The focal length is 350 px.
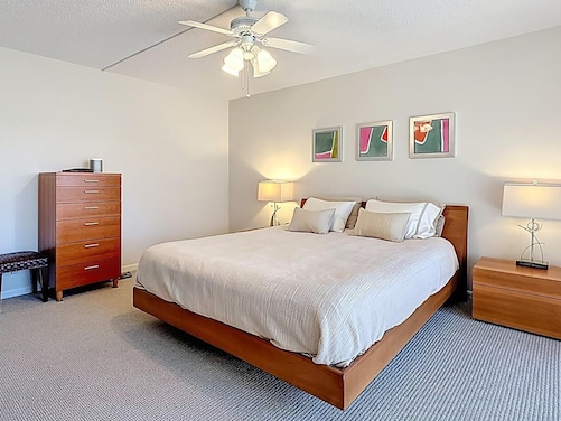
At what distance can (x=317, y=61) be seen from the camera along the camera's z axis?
384 cm

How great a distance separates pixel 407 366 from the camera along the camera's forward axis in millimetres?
2329

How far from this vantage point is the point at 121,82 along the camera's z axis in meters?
4.38

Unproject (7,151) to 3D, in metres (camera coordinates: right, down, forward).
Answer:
(-2.82, -0.61, 3.60)

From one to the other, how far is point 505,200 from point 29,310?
4424 mm

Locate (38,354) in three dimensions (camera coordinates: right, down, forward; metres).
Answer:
(-1.70, 1.01, 2.50)

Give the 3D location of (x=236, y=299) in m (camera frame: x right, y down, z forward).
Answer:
(-0.26, 0.53, 2.10)

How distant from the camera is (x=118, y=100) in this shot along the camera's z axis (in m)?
4.39

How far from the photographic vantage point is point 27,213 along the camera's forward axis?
3.80 meters

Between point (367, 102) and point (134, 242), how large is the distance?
352 centimetres

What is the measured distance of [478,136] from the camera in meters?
3.41

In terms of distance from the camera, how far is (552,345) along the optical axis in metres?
2.58

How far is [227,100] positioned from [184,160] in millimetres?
1334

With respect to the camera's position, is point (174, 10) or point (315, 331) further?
point (174, 10)

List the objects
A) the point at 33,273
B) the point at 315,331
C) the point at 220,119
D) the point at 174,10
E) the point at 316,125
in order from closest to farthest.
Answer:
the point at 315,331 → the point at 174,10 → the point at 33,273 → the point at 316,125 → the point at 220,119

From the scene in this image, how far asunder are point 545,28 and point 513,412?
309cm

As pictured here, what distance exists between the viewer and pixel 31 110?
3731mm

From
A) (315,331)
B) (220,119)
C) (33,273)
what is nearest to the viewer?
(315,331)

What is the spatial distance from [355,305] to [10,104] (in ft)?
13.0

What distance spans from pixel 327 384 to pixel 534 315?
203 cm

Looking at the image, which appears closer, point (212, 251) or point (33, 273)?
point (212, 251)

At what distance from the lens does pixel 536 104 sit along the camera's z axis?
121 inches
